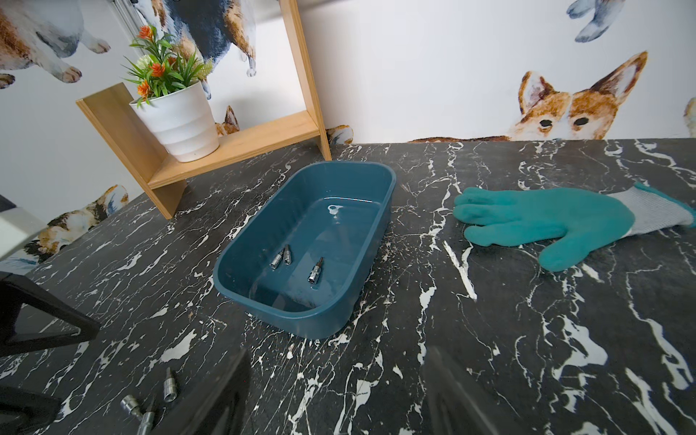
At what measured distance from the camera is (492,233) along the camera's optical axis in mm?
283

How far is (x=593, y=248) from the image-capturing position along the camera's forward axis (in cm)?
25.0

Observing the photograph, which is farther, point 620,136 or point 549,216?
point 620,136

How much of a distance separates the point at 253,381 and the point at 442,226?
11.11 inches

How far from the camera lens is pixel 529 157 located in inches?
15.94

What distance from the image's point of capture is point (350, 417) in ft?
0.67

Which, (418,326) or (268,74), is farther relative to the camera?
(268,74)

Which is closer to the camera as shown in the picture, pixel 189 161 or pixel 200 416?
pixel 200 416

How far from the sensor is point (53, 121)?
1.806 ft

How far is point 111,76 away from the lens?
24.98 inches

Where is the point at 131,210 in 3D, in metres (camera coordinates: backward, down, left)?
(-0.585, -0.023, 0.495)

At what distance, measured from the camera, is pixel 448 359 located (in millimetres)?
79

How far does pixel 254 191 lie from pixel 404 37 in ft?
1.33

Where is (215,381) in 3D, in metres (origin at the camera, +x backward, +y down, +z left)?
(-0.074, 0.046, 0.037)

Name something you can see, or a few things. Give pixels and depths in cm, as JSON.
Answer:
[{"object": "storage box", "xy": [301, 319], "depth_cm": 20.4}]

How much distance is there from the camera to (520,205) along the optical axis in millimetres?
306

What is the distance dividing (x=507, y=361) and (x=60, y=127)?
91.5 cm
